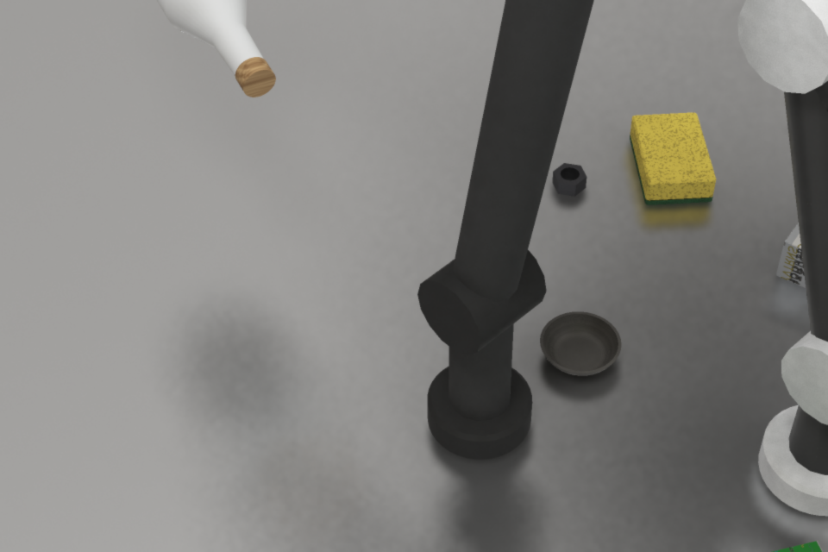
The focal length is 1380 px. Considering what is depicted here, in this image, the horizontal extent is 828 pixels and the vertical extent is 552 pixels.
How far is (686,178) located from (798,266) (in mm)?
155

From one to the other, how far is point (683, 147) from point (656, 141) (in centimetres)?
3.0

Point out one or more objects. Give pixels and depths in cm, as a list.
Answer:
- sponge (672, 159): 147.9 cm
- nut (570, 174): 150.5 cm

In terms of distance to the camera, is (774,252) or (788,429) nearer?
(788,429)

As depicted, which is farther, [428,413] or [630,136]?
[630,136]

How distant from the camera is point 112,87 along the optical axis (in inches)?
64.34

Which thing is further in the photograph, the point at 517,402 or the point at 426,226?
the point at 426,226

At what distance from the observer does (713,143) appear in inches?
60.79

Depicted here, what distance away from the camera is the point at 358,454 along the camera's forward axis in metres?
1.265

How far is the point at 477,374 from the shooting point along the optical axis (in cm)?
119.6

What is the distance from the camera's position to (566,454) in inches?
49.62

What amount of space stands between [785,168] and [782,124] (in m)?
0.074

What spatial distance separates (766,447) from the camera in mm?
1221

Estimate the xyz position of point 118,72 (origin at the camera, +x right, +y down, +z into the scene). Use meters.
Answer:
(-0.354, -0.243, 1.653)

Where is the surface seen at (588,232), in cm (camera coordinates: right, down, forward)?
(18.4, -4.6, 145.3)

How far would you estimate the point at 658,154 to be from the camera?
148.4cm

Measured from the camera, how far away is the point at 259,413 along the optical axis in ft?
4.264

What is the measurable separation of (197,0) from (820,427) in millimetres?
642
